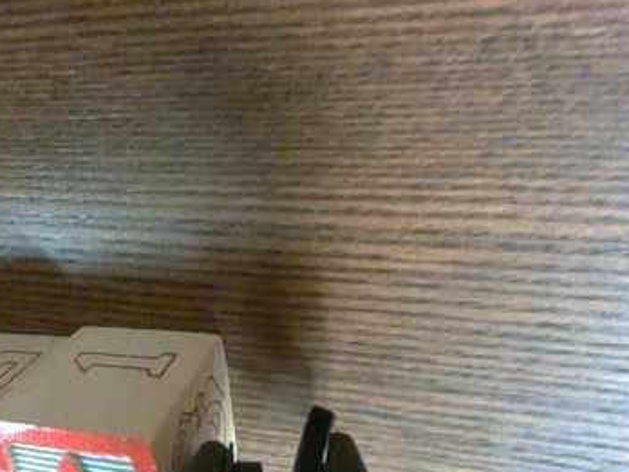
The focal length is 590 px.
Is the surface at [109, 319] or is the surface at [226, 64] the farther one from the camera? the surface at [109, 319]
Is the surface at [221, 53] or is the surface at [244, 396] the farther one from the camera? the surface at [244, 396]
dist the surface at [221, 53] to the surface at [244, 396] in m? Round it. 0.06m
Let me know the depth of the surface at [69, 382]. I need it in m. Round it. 0.09m
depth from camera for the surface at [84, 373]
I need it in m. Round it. 0.10m
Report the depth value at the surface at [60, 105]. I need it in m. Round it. 0.10m
